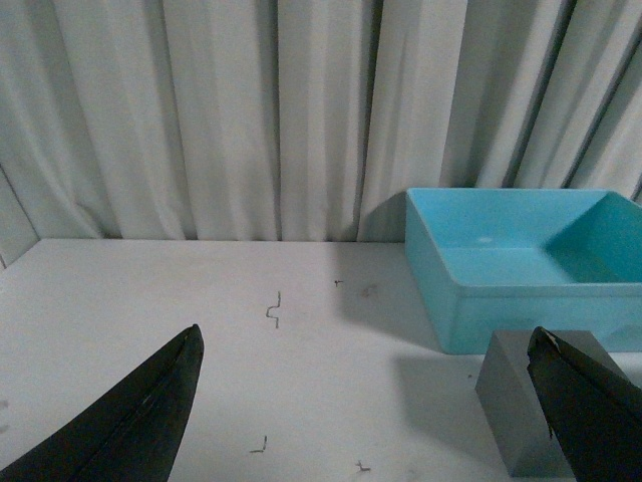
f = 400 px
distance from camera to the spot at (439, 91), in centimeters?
50.1
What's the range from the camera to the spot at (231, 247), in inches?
24.9
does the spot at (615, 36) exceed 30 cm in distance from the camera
Yes
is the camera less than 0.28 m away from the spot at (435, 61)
No
